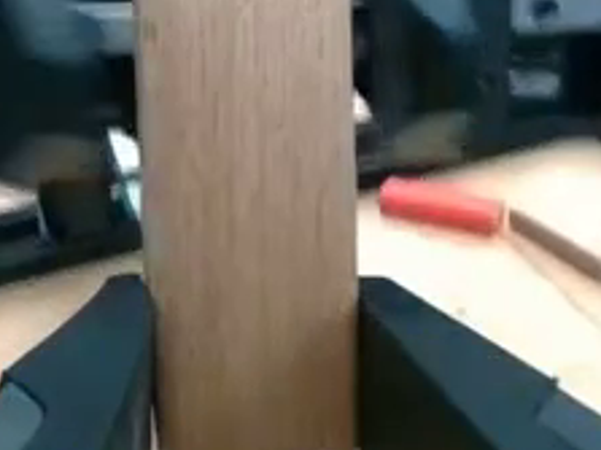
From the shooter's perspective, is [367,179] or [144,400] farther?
[367,179]

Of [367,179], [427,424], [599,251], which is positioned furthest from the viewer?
[367,179]

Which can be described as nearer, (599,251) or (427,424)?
(427,424)

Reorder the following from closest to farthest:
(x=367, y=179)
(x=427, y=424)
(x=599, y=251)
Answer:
(x=427, y=424), (x=599, y=251), (x=367, y=179)

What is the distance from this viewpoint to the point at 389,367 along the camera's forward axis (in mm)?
88

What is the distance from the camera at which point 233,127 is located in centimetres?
10.5

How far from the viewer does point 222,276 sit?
10.6 cm

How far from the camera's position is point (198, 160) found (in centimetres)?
10.5

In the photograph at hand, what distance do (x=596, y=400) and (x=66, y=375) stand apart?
1.306ft

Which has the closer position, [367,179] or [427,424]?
[427,424]

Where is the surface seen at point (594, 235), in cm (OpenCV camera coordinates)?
(16.4, 0.5, 52.8)

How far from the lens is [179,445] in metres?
0.104

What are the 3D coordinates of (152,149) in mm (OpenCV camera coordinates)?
(-18, -9, 104)

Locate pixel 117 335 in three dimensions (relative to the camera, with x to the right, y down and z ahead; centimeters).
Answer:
(-1.8, 1.1, 8.4)

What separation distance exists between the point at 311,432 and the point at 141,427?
0.103ft

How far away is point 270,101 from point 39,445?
0.182 feet

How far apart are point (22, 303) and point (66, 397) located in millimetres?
497

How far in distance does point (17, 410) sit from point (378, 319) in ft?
0.134

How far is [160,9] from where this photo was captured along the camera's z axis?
0.332ft

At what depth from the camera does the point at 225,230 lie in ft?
0.348

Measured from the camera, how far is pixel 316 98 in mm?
107

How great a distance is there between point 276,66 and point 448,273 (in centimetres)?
43.6

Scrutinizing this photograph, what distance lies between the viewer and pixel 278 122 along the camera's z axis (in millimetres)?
106
